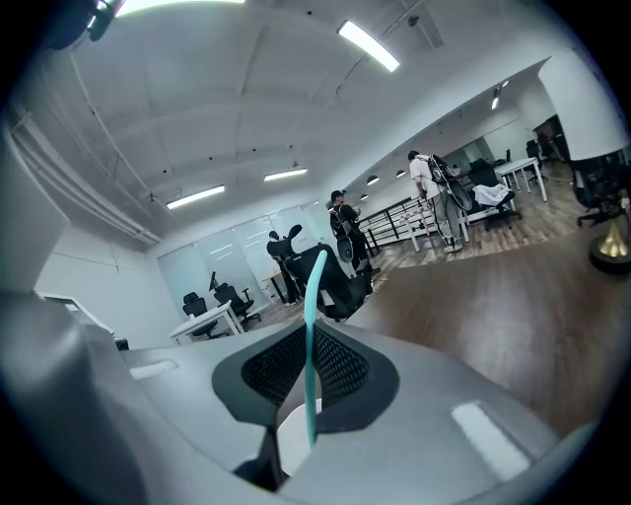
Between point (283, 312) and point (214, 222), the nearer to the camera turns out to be point (283, 312).
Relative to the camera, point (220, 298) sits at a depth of 2.88 meters.
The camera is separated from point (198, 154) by 2.33 meters.
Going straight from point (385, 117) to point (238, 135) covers 3.13 meters.
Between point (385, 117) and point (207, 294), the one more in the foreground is point (385, 117).
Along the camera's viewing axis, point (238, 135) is 2.47 meters out.
